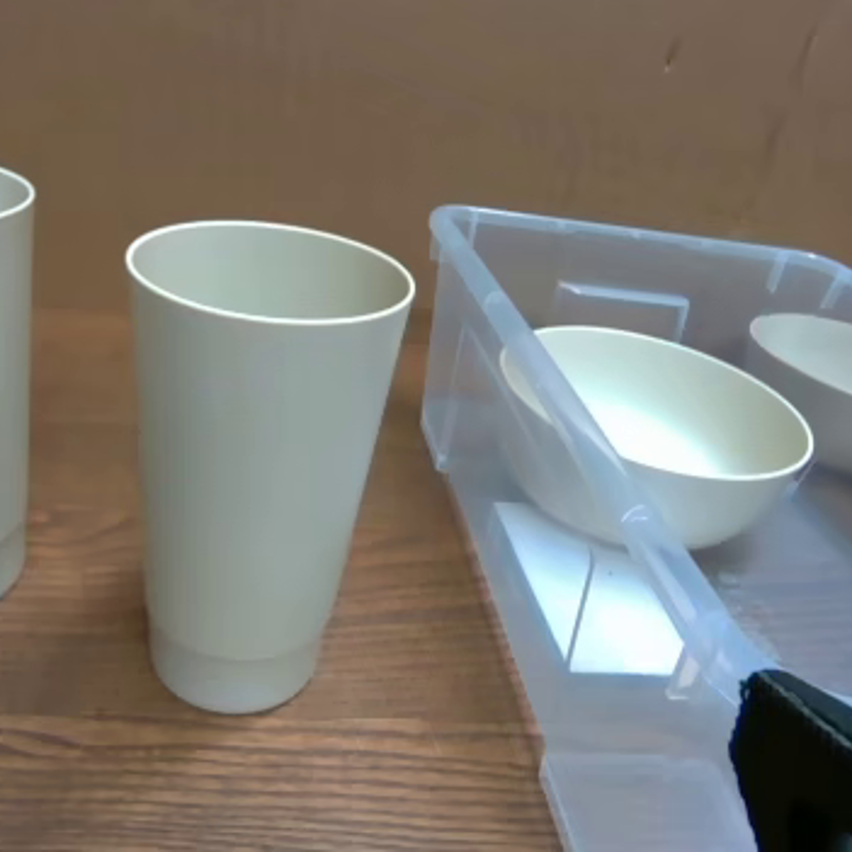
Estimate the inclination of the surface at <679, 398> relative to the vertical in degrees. Around 39°
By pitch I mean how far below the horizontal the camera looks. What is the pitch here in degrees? Around 28°
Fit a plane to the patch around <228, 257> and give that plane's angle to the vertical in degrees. Around 16°
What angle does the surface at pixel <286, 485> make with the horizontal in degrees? Around 84°
